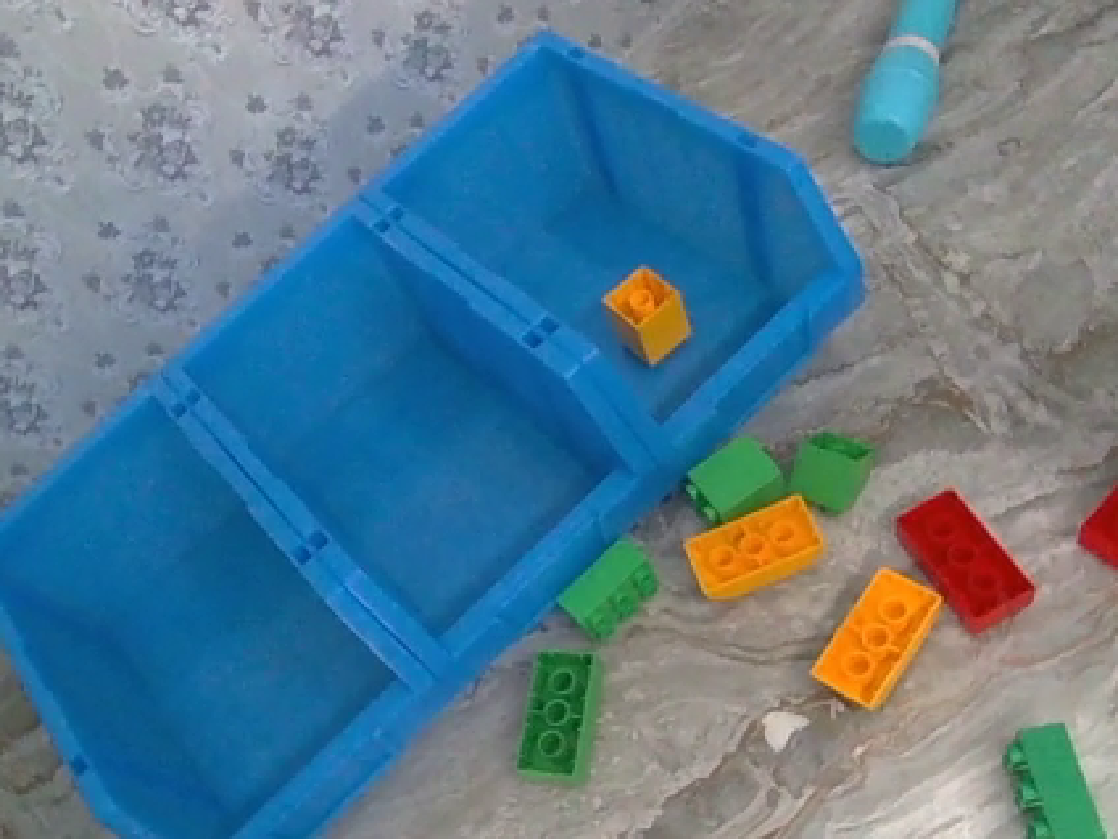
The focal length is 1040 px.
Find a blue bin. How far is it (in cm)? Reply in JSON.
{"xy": [373, 470], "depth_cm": 64.2}
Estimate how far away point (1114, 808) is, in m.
0.436
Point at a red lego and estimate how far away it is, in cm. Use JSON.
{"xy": [971, 568], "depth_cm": 48.1}
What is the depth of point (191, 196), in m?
0.628
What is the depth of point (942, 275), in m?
0.581
